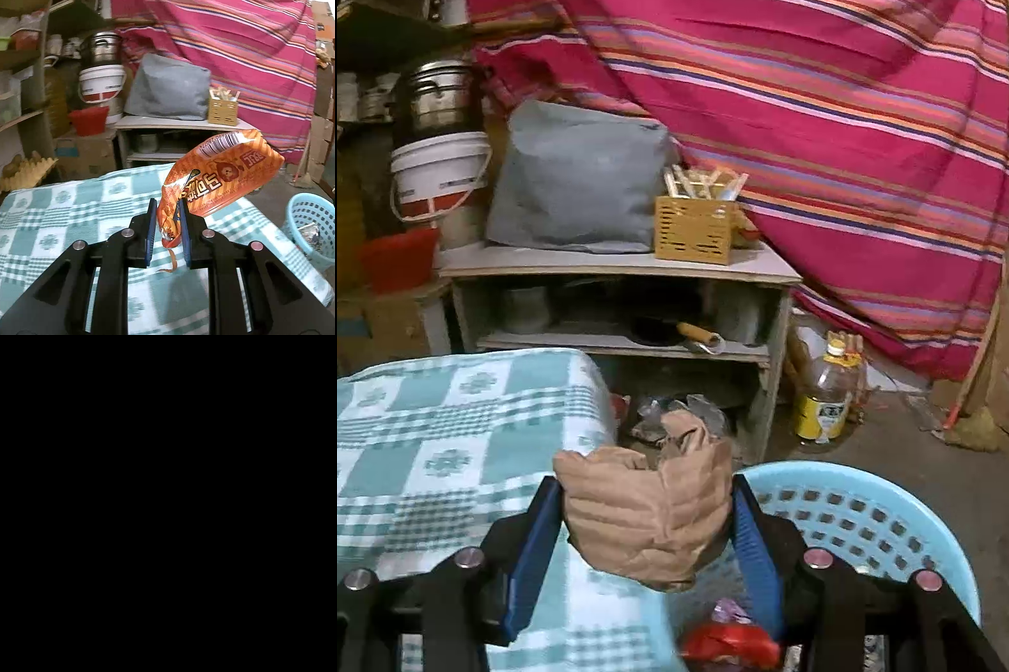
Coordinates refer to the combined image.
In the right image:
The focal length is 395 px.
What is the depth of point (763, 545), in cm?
7.9
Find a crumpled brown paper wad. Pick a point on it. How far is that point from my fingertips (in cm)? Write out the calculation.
Where the fingertips would meet: at (644, 488), depth: about 12.9 cm
Crumpled brown paper wad: at (647, 523), depth: about 9.8 cm
Ahead = object depth - fingertip depth = 9.8 - 12.9 = -3.1 cm
Right of the fingertips: about 0.0 cm
Down from the fingertips: about 0.1 cm
Straight-line distance = sqrt(ahead^2 + right^2 + down^2) = sqrt((-3.1)^2 + 0.0^2 + 0.1^2) = 3.1 cm
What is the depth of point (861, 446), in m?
1.11
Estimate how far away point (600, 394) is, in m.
0.49
